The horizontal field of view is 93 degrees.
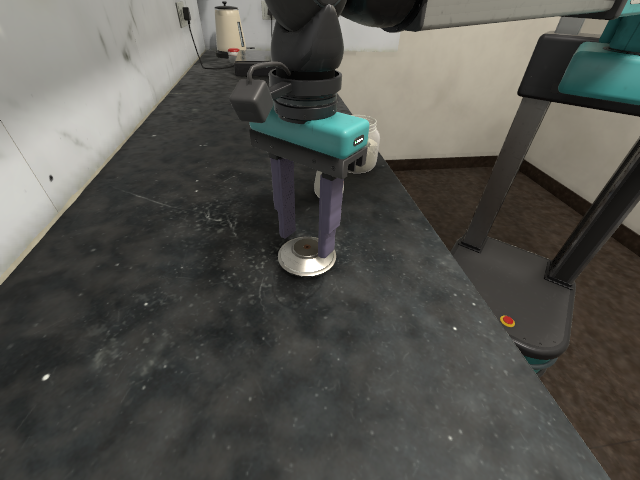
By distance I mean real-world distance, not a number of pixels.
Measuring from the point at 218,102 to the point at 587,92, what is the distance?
102.2cm

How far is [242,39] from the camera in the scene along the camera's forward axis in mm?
1633

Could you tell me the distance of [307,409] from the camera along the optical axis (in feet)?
0.938

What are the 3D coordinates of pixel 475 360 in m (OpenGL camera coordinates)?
(0.168, -0.130, -0.329)

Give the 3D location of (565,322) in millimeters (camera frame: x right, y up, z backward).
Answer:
(874, -294, -1086)

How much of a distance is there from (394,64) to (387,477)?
2.308 m

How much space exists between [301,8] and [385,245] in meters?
0.324

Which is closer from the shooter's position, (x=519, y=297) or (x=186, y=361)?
(x=186, y=361)

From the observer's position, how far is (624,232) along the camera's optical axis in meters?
1.855

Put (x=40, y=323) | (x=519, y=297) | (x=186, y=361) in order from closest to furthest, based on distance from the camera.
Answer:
(x=186, y=361) < (x=40, y=323) < (x=519, y=297)

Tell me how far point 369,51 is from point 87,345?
2.190 meters

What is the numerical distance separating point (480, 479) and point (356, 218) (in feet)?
1.210

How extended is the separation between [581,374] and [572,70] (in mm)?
1160

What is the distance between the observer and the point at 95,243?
45.9 cm

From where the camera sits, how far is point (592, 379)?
1206 mm

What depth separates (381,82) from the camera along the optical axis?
2.109 metres

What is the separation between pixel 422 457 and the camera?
25.9 cm

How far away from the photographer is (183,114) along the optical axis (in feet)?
3.027

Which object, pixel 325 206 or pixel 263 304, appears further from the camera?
pixel 263 304

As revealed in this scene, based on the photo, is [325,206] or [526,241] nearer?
[325,206]

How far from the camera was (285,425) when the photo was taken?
0.902ft

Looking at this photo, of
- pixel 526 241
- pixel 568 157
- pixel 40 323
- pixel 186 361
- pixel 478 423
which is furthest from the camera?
pixel 568 157

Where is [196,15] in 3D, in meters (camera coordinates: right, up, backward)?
(-0.671, 1.219, -1.656)
